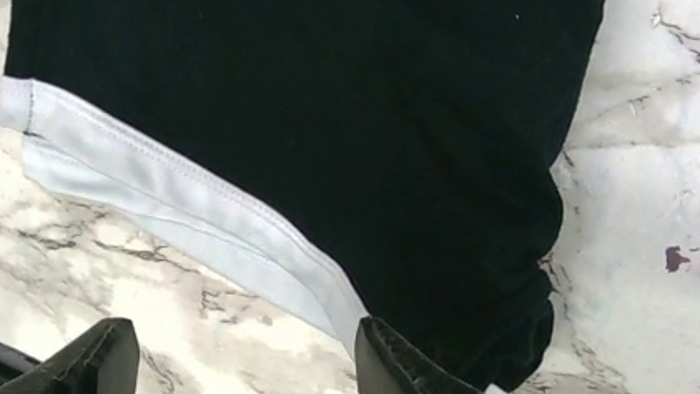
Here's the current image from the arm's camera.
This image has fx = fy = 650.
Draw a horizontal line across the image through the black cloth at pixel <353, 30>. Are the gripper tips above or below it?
below
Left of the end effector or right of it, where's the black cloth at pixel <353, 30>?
right
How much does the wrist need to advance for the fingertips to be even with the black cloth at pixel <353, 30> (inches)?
2.5
